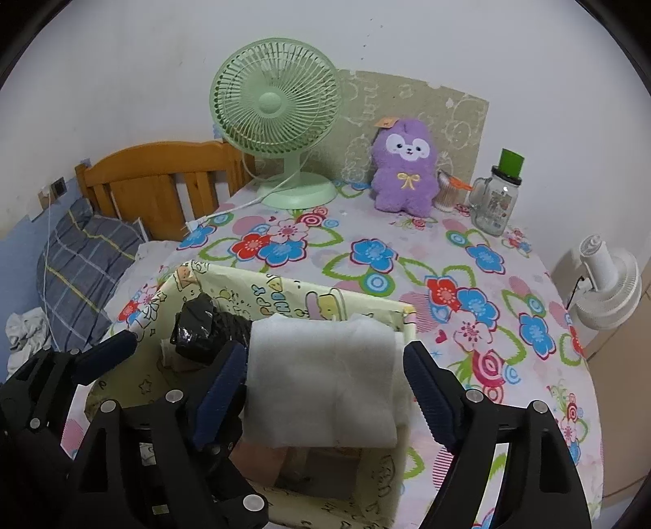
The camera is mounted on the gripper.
Query: Distance from camera: which is greater, the white padded sheet seen at (322, 379) or the yellow cartoon-print box seen at (285, 293)? Answer in JSON.
Result: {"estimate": "yellow cartoon-print box"}
Query: Say the depth of the surface at (461, 215). Give it in centimeters. Answer in JSON.
Result: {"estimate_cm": 49.8}
Query: At what distance from the camera does the surface at (499, 100) appear? Give it in centimeters. Answer in JSON.
Result: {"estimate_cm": 35.7}
Query: does the black plastic-wrapped roll seen at (204, 326) exceed 11 cm in distance from the camera
Answer in JSON.
Result: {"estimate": true}
Query: Compare the surface at (192, 101) with the surface at (424, 482): which one is closer to the camera? Answer in JSON.
Result: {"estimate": "surface at (424, 482)"}
Query: Guess how far the surface at (419, 181) is from the lens. Give it in centimeters. Answer in JSON.
Result: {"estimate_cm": 43.6}
Query: Estimate the distance from the camera to the surface at (310, 68). Give it in centimeters. Answer in JSON.
Result: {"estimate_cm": 27.4}
Query: What distance separates the surface at (532, 332) from the camera? Give it in centimeters. Answer in JSON.
Result: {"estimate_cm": 26.3}
